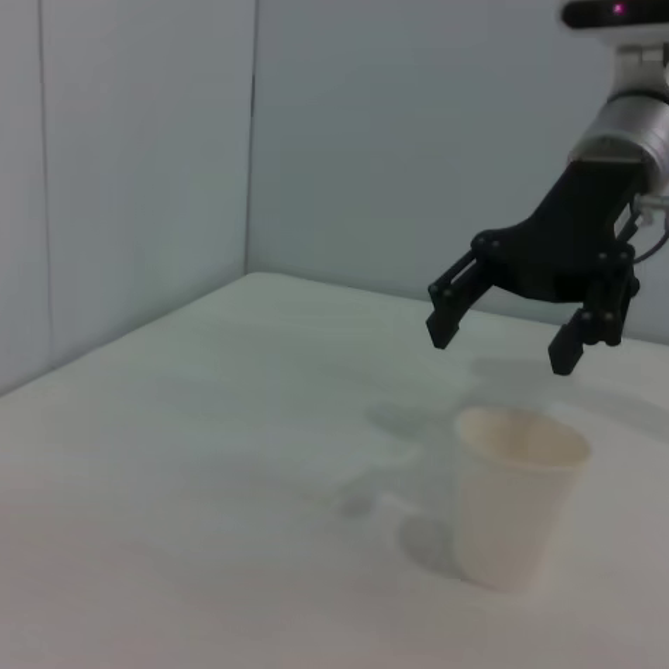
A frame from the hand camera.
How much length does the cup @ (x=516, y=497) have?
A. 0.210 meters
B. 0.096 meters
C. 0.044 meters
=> B
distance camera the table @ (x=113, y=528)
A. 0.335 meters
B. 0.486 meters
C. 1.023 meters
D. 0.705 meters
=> B
